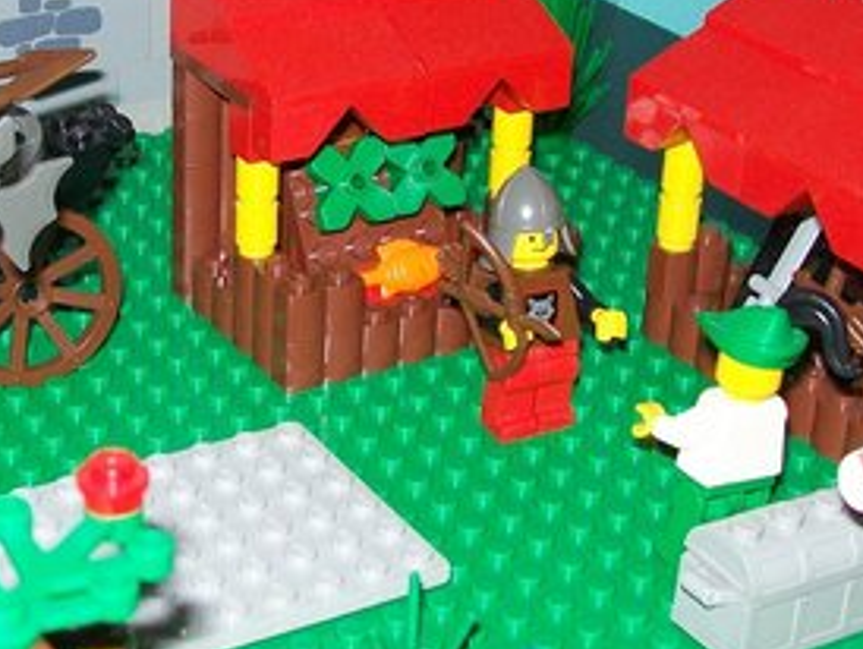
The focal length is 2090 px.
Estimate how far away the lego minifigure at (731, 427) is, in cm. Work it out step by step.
Endpoints: (721, 309), (721, 517)
Physical size ~ 3.2 cm
Size in pixels = 517 - 309 = 208 px
Depth = focal length * physical size / size in pixels = 2090 * 3.2 / 208 = 32.2 cm
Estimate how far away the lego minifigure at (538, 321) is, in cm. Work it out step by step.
Endpoints: (527, 166), (562, 430)
Physical size ~ 4.5 cm
Size in pixels = sqrt((562 - 527)**2 + (430 - 166)**2) = 266 px
Depth = focal length * physical size / size in pixels = 2090 * 4.5 / 266 = 35.4 cm
